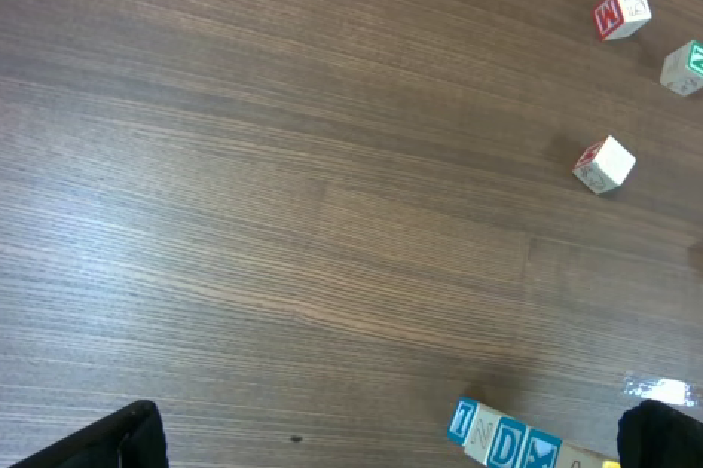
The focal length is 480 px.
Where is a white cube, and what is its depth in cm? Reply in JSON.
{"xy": [605, 164], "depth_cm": 37.2}
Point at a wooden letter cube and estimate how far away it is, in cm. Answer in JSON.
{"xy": [688, 73], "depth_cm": 41.6}
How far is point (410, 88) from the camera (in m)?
0.369
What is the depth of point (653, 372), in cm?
39.2
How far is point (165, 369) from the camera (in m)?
0.299
